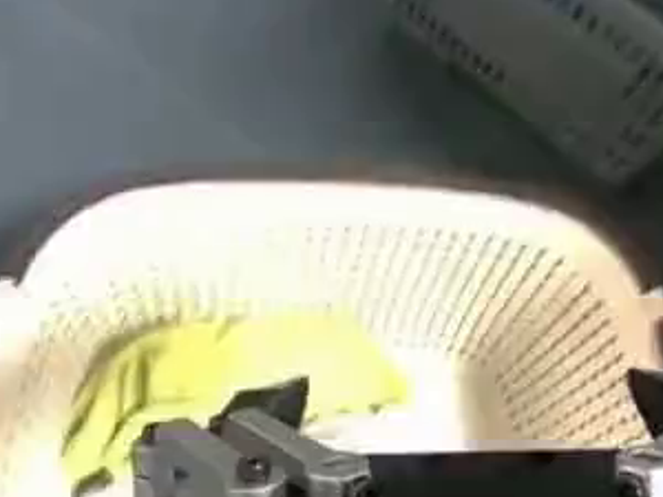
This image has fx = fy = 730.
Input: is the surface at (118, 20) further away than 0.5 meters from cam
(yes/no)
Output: Yes
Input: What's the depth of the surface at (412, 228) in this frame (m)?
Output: ~0.51 meters
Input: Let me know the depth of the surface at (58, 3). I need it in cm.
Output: ~93 centimeters
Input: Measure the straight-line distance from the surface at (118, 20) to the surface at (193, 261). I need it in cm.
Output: ~53 centimeters
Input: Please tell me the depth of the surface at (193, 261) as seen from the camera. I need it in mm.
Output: ~511 millimeters
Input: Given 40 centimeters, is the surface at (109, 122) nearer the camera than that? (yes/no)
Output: No
